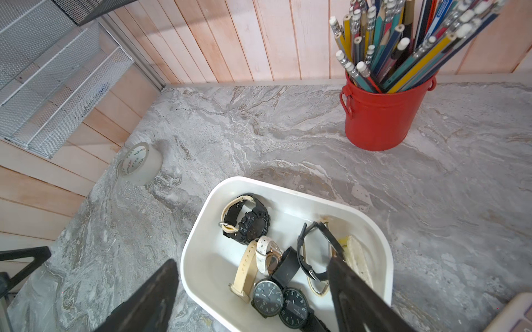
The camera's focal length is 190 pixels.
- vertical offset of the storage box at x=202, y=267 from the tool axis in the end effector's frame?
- 17.8 centimeters down
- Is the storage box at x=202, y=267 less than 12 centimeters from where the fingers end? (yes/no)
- no
